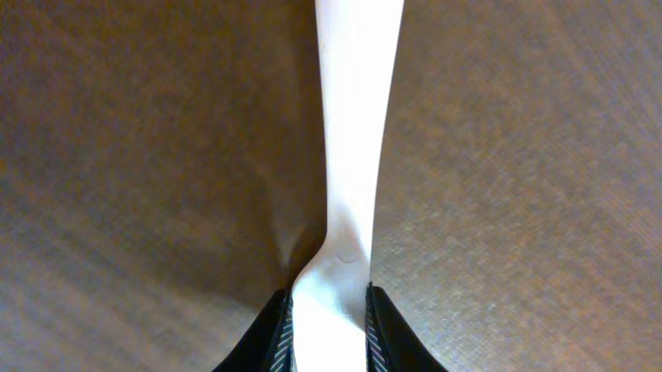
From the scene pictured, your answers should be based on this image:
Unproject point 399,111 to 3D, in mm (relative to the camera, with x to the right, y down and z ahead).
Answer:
(20, -22, 96)

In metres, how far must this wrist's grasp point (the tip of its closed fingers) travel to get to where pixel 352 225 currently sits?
0.024

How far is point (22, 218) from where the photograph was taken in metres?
0.080

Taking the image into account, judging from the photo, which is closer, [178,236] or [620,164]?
[178,236]

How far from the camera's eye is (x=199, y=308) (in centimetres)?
9.3

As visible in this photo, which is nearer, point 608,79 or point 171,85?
point 171,85

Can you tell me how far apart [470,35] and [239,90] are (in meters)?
0.068

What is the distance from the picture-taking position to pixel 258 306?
96 mm

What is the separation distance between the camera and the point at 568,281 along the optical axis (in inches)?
4.78

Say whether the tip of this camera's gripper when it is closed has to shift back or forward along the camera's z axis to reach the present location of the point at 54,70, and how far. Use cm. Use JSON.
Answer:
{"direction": "back", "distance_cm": 1.9}

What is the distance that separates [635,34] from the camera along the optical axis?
4.35 inches

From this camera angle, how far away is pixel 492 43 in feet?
0.328

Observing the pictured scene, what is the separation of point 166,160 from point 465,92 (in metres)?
0.086

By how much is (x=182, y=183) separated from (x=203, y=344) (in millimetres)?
46

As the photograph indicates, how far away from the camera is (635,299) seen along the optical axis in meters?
0.131

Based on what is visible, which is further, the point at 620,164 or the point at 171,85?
the point at 620,164

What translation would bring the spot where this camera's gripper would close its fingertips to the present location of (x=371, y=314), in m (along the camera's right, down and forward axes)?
(0.011, -0.003, -0.015)

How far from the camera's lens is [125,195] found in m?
0.084

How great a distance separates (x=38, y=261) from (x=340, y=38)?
0.094 metres

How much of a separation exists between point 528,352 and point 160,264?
12.9 centimetres

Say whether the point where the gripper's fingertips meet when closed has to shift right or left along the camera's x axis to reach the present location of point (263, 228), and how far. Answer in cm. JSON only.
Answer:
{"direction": "left", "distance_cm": 1.8}

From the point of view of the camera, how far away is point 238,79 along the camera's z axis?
8.5cm

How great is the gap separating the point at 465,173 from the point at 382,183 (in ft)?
0.091

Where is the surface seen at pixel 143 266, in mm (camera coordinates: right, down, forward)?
(-49, 21, 88)

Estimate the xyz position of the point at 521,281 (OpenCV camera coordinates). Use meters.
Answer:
(0.066, 0.033, 0.116)
